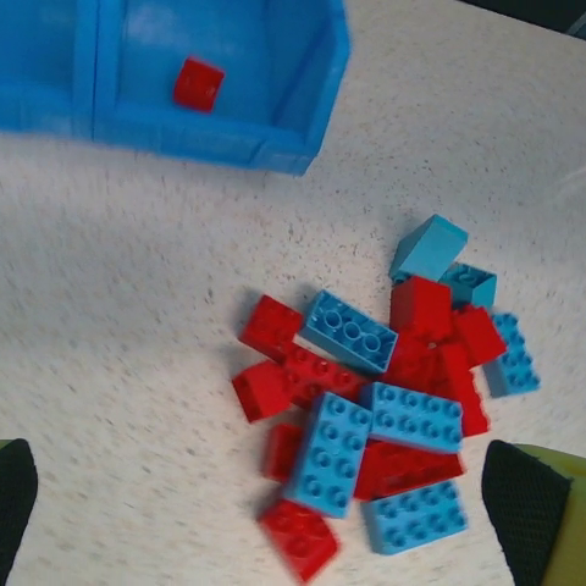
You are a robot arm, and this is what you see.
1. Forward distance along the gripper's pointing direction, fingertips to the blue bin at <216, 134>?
~0.26 meters
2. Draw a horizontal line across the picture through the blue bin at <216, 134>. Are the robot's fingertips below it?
yes
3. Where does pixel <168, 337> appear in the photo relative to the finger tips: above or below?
above
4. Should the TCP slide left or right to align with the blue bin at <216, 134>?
left
